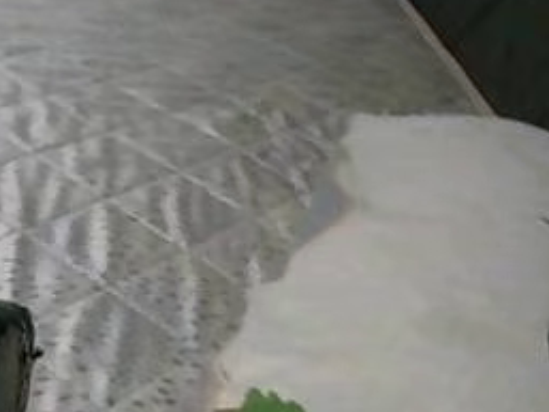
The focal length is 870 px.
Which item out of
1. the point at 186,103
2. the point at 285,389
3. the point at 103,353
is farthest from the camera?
the point at 186,103

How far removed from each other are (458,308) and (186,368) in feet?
0.730

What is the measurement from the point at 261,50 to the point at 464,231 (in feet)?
2.085

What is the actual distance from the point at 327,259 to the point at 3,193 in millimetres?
340

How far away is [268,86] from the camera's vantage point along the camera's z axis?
1.046 m

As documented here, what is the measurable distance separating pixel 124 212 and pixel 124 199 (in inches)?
0.77

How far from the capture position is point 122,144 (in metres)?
0.860

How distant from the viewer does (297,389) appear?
43.8cm

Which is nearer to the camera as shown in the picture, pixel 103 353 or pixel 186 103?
pixel 103 353

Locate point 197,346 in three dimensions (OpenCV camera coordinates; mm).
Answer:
(-58, 107, 641)

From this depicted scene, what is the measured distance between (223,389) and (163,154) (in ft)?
1.435

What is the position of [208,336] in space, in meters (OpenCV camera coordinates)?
(-0.051, 0.101, 0.653)

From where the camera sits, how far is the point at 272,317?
51.3cm

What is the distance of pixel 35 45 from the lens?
3.278ft

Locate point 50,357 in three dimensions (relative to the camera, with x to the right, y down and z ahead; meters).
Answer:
(-0.159, 0.108, 0.595)

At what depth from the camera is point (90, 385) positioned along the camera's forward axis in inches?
22.89

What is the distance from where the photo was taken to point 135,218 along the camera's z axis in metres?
0.761

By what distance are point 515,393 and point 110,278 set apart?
35.7cm

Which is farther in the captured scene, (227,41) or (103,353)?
(227,41)

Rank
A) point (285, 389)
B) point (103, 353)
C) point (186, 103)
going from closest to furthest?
point (285, 389)
point (103, 353)
point (186, 103)

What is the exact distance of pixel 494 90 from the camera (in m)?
1.133

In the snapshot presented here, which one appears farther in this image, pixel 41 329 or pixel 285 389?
pixel 41 329

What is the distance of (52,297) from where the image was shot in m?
0.647
